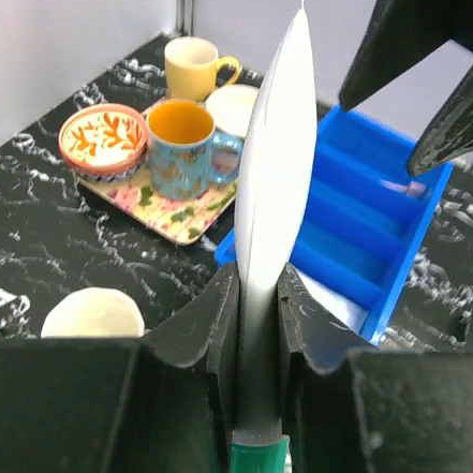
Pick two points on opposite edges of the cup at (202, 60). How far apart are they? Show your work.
Physical size ~ 9.4 cm
Edges: (202, 39), (202, 99)
Size in the image = 99 - 39 = 60 px
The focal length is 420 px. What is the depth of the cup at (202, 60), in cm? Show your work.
Distance from the camera = focal length * physical size / size in the image = 420 * 9.4 / 60 = 65.8 cm
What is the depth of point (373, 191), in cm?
62.3
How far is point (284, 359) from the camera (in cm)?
8.2
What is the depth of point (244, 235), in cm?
12.7
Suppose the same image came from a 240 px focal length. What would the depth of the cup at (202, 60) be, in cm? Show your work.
Distance from the camera = focal length * physical size / size in the image = 240 * 9.4 / 60 = 37.6 cm
